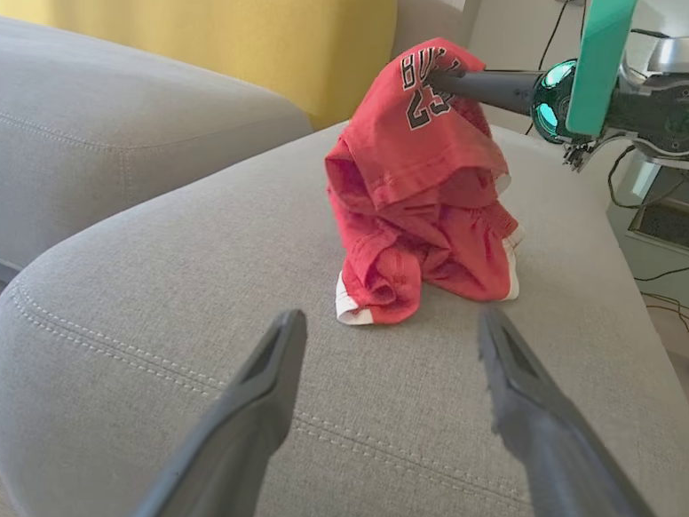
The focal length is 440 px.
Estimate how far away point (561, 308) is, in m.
0.36
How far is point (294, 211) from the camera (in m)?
0.40
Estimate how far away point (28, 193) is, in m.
0.56
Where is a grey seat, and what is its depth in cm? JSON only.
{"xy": [192, 256], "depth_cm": 32.5}
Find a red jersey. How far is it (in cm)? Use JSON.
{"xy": [415, 185], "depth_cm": 28.8}
